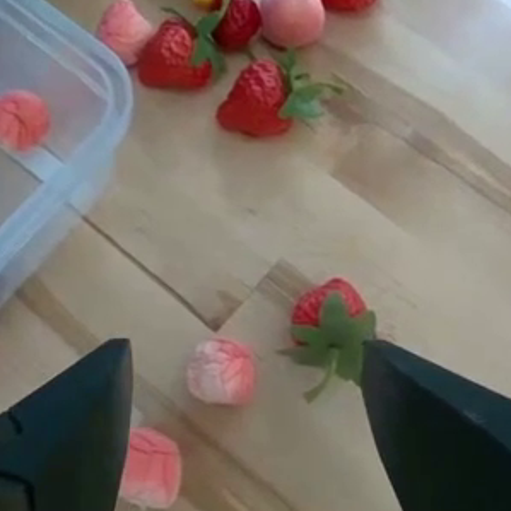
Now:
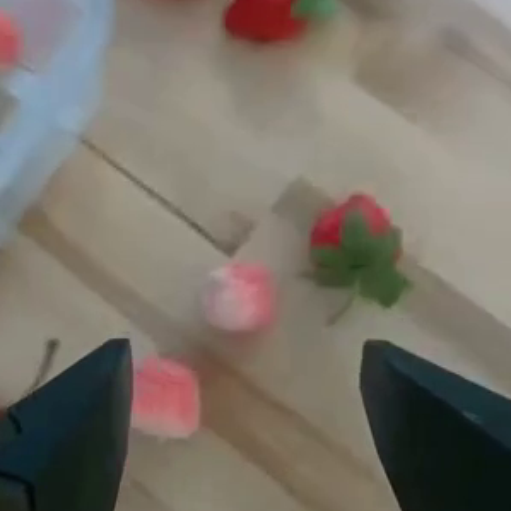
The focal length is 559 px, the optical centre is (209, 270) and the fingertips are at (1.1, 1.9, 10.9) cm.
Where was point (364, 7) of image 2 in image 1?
[344, 112]
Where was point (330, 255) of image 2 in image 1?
[310, 333]
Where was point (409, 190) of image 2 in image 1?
[382, 278]
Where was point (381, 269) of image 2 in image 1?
[357, 348]
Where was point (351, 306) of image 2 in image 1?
[327, 384]
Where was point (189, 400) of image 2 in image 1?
[171, 470]
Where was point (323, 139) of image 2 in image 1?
[304, 227]
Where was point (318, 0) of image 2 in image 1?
[304, 104]
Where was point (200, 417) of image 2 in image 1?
[180, 488]
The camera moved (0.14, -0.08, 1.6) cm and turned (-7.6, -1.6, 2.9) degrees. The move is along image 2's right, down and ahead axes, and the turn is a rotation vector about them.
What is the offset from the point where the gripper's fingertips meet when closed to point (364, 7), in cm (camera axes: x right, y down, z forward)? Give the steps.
Same point in image 1: (344, 112)
Lens distortion: small, but the point shifts too little to triangulate reliably
Estimated depth ≈ 23.1 cm
Right of the camera ≈ 6.5 cm
Down from the camera ≈ -11.0 cm
Offset = (right, down, depth) - fingertips = (6.5, -11.0, 23.1) - (1.1, 1.9, 10.9) = (5.4, -12.9, 12.2) cm
Between the fingers? no
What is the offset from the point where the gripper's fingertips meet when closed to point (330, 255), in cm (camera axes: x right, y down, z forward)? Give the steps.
Same point in image 1: (310, 333)
Lens distortion: small
Corrected for the turn = (310, 333) rotated by (7.6, 1.6, -2.9) degrees = (327, 253)
Parallax in x = 327 - 330 = -3 px, too small to triangulate
Estimated depth ≈ 19.2 cm
Right of the camera = (x - centre x) · depth / focal length = (330 - 209) · 19.2 / 559 = 4.2 cm
Down from the camera = (y - centre y) · depth / focal length = (255 - 270) · 19.2 / 559 = -0.5 cm
Offset = (right, down, depth) - fingertips = (4.2, -0.5, 19.2) - (1.1, 1.9, 10.9) = (3.1, -2.4, 8.3) cm
Between the fingers? no
